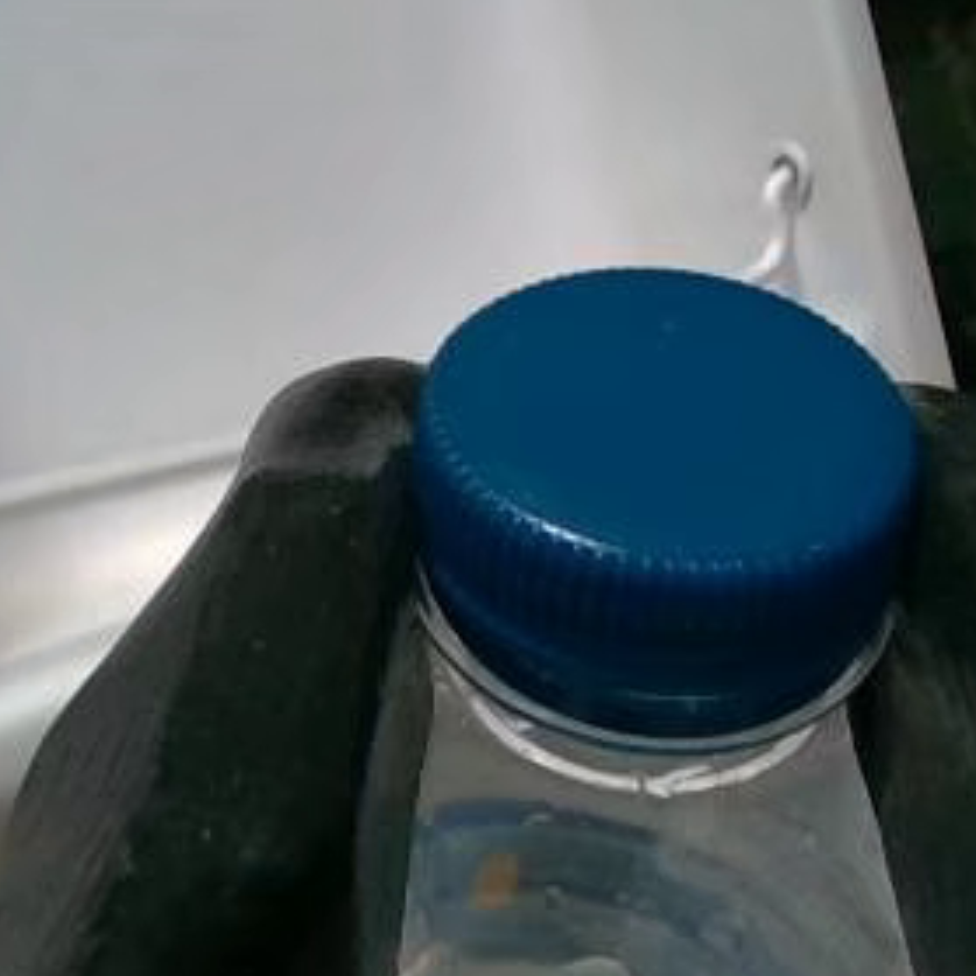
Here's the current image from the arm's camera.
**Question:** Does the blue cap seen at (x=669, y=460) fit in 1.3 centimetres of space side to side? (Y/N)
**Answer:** N

